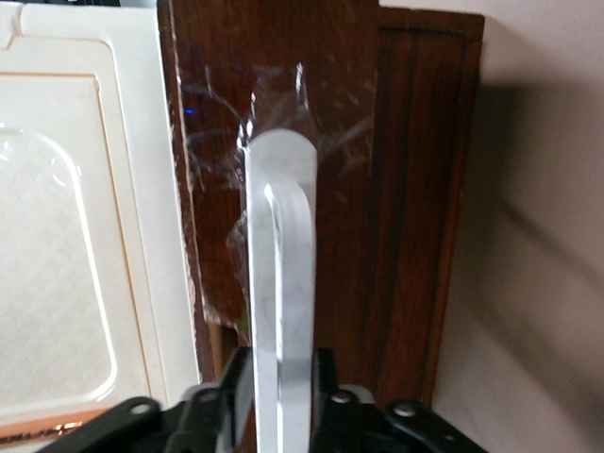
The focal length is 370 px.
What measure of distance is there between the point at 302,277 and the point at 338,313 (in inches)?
3.53

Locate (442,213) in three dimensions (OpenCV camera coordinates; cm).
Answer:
(10.7, -1.4, 28.5)

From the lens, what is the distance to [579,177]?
0.188 m

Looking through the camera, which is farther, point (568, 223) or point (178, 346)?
point (178, 346)

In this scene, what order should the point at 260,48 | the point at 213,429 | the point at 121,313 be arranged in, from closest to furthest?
the point at 213,429 → the point at 260,48 → the point at 121,313

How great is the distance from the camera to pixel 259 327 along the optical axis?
15.2 centimetres

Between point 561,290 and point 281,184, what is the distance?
174 mm

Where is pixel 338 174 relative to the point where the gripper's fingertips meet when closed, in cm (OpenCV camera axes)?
(2.7, -7.9, 0.4)

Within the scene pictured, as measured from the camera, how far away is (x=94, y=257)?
0.252 m

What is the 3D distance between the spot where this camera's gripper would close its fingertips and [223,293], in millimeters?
36

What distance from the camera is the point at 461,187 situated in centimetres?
28.2

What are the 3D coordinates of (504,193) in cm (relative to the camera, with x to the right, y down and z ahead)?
(13.2, -2.5, 24.1)

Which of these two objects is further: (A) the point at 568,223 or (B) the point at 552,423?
(B) the point at 552,423

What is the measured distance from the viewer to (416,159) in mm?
265

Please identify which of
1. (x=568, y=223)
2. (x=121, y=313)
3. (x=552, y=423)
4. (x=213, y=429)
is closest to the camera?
(x=213, y=429)

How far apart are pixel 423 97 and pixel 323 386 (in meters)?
0.206

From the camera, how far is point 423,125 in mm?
257

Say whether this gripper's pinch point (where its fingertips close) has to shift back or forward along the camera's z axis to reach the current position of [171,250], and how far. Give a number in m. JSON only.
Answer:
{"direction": "forward", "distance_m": 0.096}

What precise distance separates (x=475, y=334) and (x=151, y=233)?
10.01 inches

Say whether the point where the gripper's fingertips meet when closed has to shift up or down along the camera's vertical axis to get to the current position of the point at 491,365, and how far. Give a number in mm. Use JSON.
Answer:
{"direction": "down", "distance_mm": 46}

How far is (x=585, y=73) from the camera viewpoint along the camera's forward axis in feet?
0.596

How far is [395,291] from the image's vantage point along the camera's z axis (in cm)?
30.1

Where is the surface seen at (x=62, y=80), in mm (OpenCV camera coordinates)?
(-143, -89, 215)

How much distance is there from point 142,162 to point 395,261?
0.198m

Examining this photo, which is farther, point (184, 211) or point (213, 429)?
point (184, 211)

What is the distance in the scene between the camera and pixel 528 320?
230 millimetres

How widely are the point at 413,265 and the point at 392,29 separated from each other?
0.172 meters
